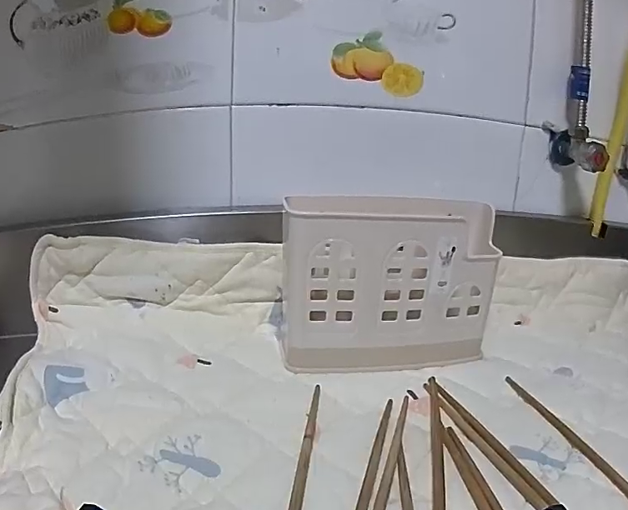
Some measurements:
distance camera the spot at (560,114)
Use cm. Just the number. 56.2
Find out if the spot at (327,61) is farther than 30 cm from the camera yes
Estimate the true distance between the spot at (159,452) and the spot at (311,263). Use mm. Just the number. 186
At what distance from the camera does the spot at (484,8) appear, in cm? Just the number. 50.9
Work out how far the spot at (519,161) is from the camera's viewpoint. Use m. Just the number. 0.575
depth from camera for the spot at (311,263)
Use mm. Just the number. 412
